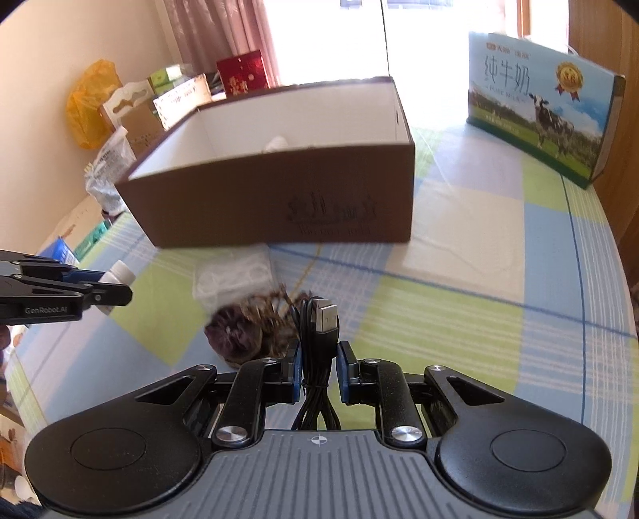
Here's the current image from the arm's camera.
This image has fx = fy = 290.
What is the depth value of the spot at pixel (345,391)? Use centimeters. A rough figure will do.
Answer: 9 cm
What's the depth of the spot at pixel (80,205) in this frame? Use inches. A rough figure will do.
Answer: 51 in
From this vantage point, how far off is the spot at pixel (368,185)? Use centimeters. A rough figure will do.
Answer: 26 cm
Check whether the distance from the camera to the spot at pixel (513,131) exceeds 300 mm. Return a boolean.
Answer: True
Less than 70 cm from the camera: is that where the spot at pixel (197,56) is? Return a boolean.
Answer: False
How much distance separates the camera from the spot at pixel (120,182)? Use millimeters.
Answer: 289 mm
